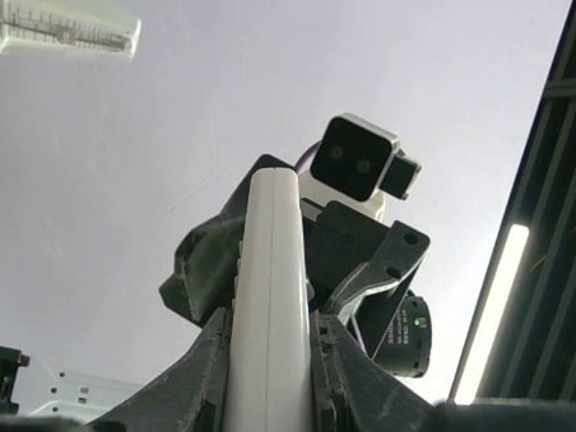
[request] Find the depth of the point at (280, 367). (in centimetres)
[reply] Around 9.9 centimeters.
[request] distance from the point at (465, 115) to the point at (553, 384)? (in centimetres)
[reply] Around 185.4 centimeters.
[request] please estimate depth for the point at (465, 115)
(in centimetres)
[reply] Around 99.7 centimeters.
[request] Depth check: which is nearer the camera, the point at (395, 28) or the point at (553, 384)?
[reply] The point at (395, 28).
